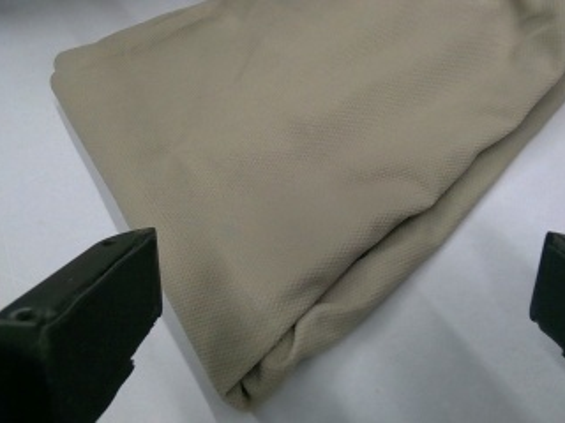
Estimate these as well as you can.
The 3D distance between pixel (511, 390) and pixel (414, 272) comes to 4.3 cm.
The camera is separated from pixel (292, 184) by 14.1 cm.
Seen from the camera, pixel (398, 265) lies at a depth of 12.4 cm.
